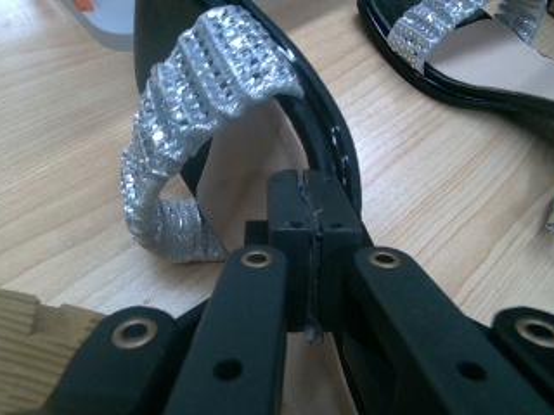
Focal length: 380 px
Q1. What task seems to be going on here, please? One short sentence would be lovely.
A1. The gripper seems to be picking up or handling a sandal on a table.

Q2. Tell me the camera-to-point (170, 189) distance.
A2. 183 millimeters.

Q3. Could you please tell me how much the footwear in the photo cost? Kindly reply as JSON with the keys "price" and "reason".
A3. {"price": null, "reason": "The price can't be told from the photo."}

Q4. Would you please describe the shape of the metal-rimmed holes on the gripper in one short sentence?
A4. They are round.

